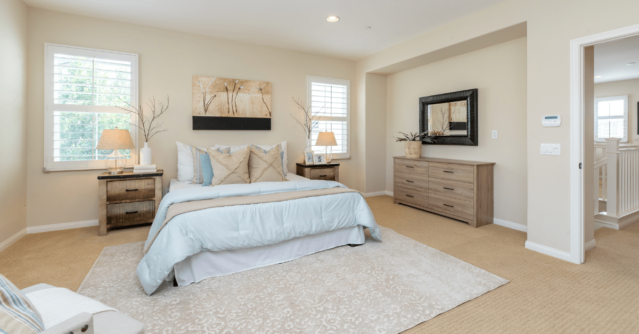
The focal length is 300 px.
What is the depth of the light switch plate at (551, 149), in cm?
281.4
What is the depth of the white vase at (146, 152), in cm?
378.1
